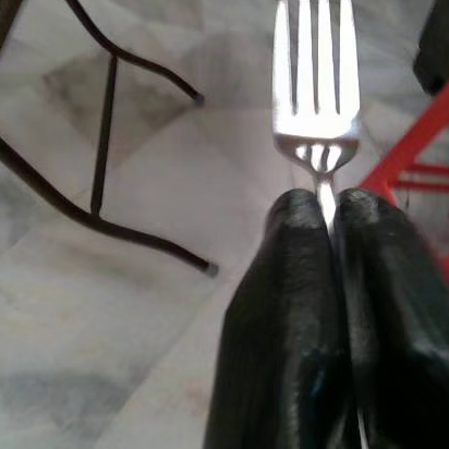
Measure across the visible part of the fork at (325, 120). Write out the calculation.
Real size ~ 2.2 cm
Opposite edges: (272, 120), (356, 120)
Apparent size = 356 - 272 = 84 px
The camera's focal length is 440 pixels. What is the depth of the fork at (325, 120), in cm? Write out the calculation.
Depth = focal length * real size / apparent size = 440 * 2.2 / 84 = 11.5 cm
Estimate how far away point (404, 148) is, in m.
0.752
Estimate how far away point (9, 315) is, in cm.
69.2
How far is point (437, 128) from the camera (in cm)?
68.4
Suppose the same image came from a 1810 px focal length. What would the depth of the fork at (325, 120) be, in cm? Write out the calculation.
Depth = focal length * real size / apparent size = 1810 * 2.2 / 84 = 47.4 cm
